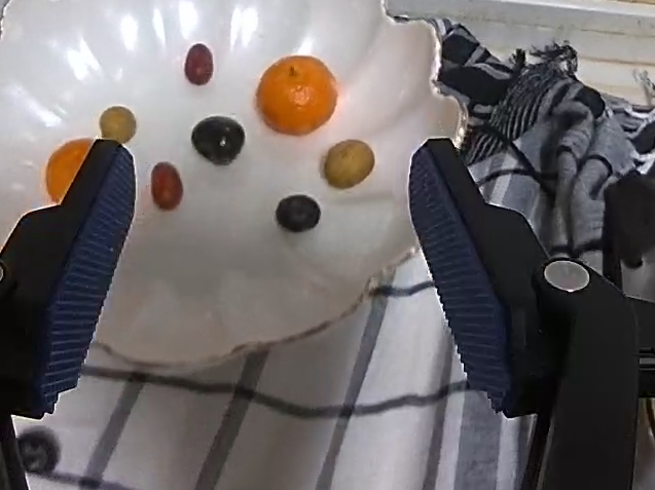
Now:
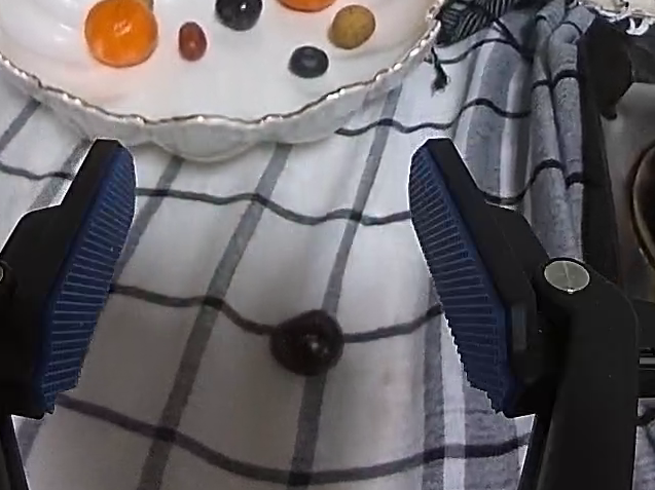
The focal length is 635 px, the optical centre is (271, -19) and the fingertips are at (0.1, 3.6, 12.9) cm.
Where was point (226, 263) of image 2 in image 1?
[210, 468]
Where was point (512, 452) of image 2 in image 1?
out of view
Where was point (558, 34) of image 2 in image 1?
[585, 177]
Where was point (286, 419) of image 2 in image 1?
out of view
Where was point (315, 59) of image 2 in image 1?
[304, 211]
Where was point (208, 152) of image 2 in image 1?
[187, 337]
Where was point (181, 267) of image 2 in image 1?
[162, 463]
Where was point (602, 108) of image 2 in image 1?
[626, 257]
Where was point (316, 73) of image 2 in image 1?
[306, 226]
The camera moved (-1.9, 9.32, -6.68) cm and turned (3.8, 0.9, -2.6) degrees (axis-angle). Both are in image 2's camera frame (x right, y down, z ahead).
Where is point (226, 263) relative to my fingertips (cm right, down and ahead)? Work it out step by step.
In image 1: (210, 468)
Lens distortion: too large to triangulate
Estimated depth ≈ 26.3 cm
Right of the camera ≈ -2.0 cm
Down from the camera ≈ 12.6 cm
Offset = (right, down, depth) − fingertips = (-2.0, 12.6, 26.3) − (0.1, 3.6, 12.9) = (-2.1, 9.0, 13.4) cm
Between the fingers? no
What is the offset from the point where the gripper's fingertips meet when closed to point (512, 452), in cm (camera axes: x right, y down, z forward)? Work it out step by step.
In image 1: out of view, so can't triangulate
Estimated depth ≈ 17.5 cm
Right of the camera ≈ 9.0 cm
Down from the camera ≈ 17.6 cm
Offset = (right, down, depth) − fingertips = (9.0, 17.6, 17.5) − (0.1, 3.6, 12.9) = (8.9, 14.0, 4.6) cm
Between the fingers? no
